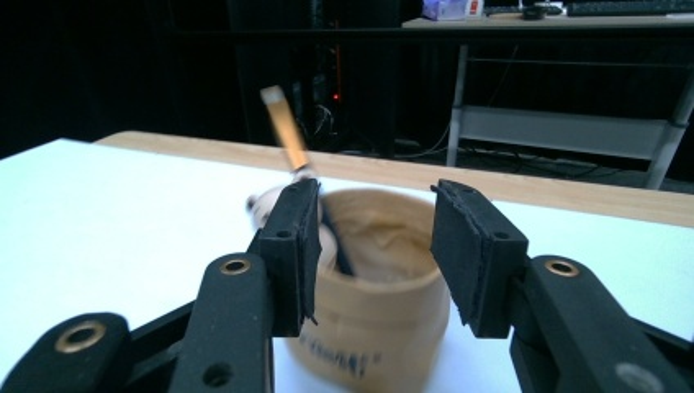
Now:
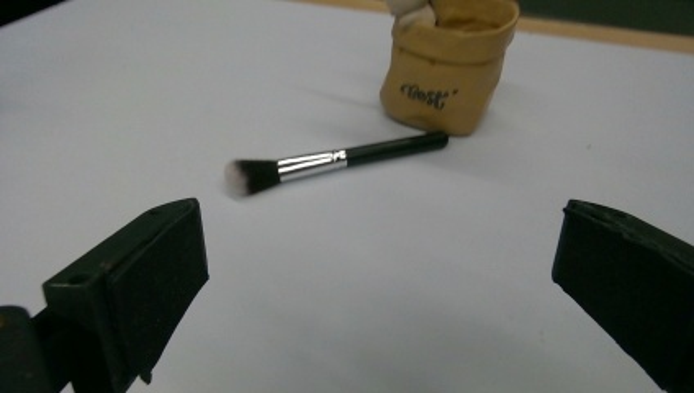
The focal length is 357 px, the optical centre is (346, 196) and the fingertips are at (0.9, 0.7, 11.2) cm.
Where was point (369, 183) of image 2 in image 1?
out of view
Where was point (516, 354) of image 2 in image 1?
out of view
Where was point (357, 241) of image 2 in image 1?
out of view
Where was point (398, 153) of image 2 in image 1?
out of view
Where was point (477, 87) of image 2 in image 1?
[409, 351]
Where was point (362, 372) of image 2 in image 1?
out of view
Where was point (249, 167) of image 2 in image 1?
out of view
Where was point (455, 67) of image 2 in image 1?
[369, 329]
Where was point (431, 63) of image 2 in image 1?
[332, 319]
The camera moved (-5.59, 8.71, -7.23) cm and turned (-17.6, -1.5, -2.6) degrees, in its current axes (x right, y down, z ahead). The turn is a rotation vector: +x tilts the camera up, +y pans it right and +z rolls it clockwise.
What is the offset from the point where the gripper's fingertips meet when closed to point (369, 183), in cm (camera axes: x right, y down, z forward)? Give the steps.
Match in image 1: out of view, so can't triangulate
Estimated depth ~ 23.5 cm
Right of the camera = (x - centre x) * depth / focal length = (369 - 346) * 23.5 / 357 = 1.5 cm
Down from the camera = (y - centre y) * depth / focal length = (183 - 196) * 23.5 / 357 = -0.9 cm
Offset = (right, down, depth) - fingertips = (1.5, -0.9, 23.5) - (0.9, 0.7, 11.2) = (0.6, -1.6, 12.3) cm
Would closing now pinch that exact spot? no
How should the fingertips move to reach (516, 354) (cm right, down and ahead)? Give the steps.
Match in image 1: out of view, so can't triangulate
Estimated depth ~ 15.9 cm
Right of the camera = (x - centre x) * depth / focal length = (516 - 346) * 15.9 / 357 = 7.6 cm
Down from the camera = (y - centre y) * depth / focal length = (354 - 196) * 15.9 / 357 = 7.0 cm
Offset = (right, down, depth) - fingertips = (7.6, 7.0, 15.9) - (0.9, 0.7, 11.2) = (6.7, 6.3, 4.7) cm
Would closing now pinch that exact spot? no
